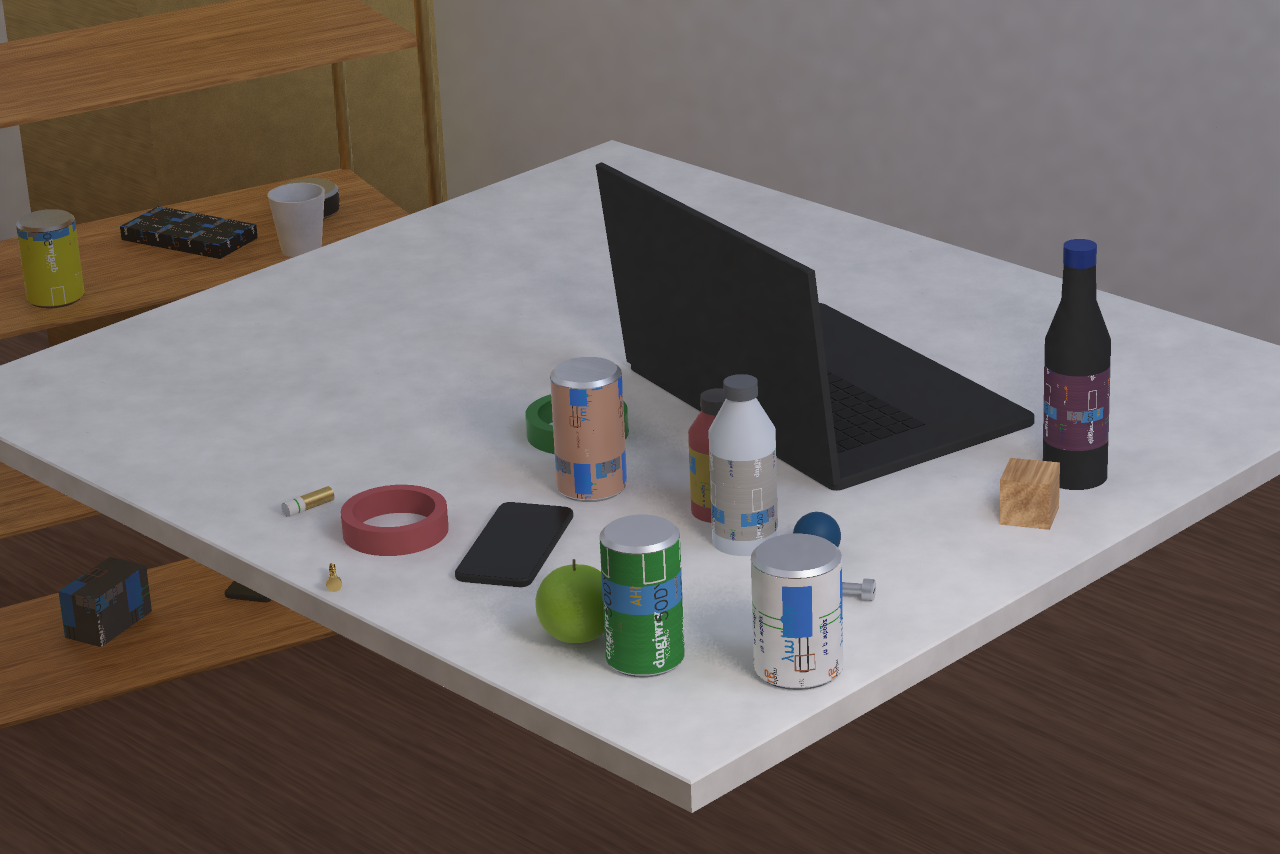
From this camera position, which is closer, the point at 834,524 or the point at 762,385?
the point at 834,524

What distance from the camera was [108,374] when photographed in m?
3.098

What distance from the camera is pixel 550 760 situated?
383.9 centimetres

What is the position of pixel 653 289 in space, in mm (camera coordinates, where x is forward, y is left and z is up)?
(2941, -13, 135)

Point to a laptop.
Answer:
[770, 331]

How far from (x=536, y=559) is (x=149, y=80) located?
53.60 inches

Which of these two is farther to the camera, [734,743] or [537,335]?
[537,335]

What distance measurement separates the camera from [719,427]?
8.657 feet

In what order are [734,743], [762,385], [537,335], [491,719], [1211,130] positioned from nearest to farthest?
[734,743], [762,385], [537,335], [491,719], [1211,130]

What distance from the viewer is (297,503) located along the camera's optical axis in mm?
2780

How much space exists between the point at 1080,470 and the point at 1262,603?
4.806 feet

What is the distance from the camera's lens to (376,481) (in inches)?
111.95

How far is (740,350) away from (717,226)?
0.127m

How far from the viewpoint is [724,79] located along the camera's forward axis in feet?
16.075

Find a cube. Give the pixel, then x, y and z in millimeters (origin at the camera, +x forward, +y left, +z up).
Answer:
[1029, 493], at (2687, -349, -60)

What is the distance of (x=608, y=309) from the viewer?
3200mm

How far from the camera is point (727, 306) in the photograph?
2.823 metres

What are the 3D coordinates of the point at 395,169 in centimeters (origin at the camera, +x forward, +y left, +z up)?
(490.1, 39.9, 42.1)

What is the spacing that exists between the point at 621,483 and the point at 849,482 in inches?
8.34
